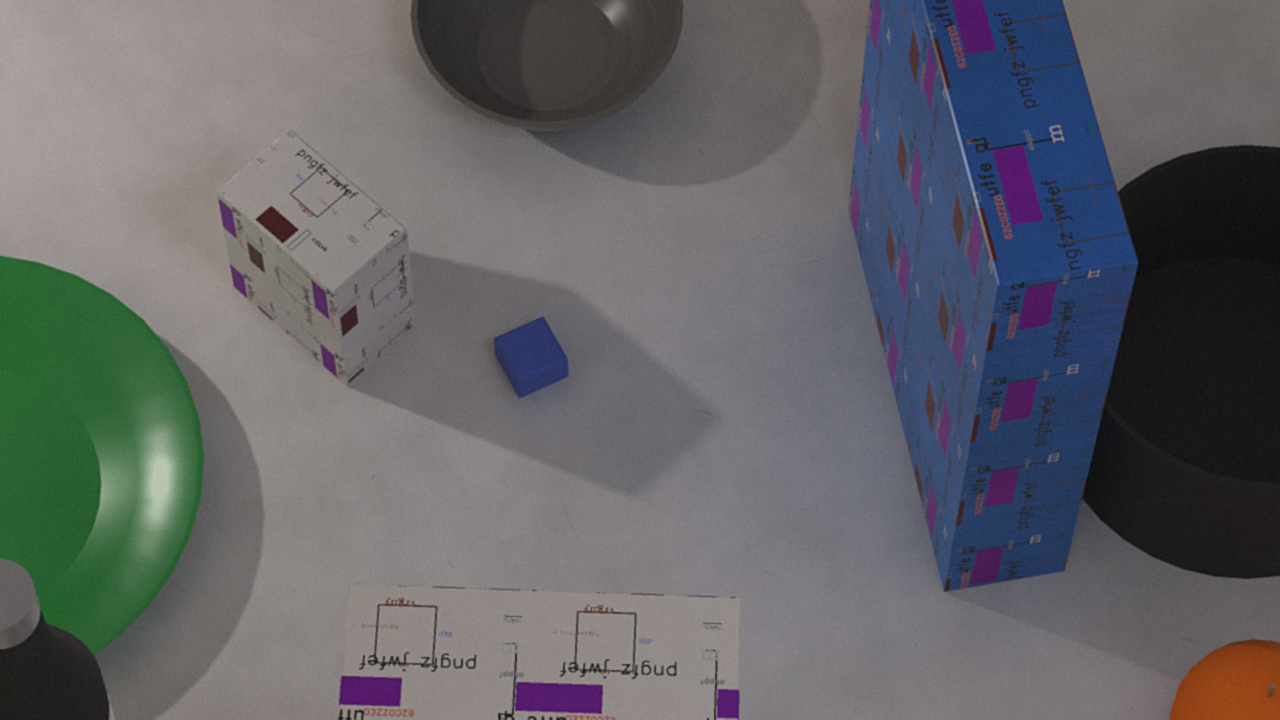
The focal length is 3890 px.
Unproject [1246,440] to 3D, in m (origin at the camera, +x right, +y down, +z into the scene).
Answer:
(0.273, 0.036, 1.754)

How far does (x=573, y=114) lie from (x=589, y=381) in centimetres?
13.7

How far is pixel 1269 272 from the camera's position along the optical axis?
1.795 m

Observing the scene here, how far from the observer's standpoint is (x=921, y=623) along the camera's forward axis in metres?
1.715

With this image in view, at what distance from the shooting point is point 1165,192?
5.692 feet

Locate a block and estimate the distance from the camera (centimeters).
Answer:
(531,357), 175.5 centimeters

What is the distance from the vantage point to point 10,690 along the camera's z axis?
1.506 metres

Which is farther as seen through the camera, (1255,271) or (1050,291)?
(1255,271)

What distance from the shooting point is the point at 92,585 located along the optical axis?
1.711m

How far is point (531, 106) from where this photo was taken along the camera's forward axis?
1836 mm

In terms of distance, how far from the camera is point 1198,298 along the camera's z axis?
1.789 m

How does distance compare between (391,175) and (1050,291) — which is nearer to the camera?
(1050,291)

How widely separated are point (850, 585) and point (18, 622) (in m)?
0.419

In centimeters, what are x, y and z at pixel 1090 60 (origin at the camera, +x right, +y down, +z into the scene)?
(21.5, -14.3, 185.4)

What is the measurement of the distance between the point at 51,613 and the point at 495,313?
24.7 cm

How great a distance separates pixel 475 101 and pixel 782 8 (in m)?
0.160

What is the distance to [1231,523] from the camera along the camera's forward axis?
1675 mm

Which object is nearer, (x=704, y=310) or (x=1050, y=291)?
(x=1050, y=291)
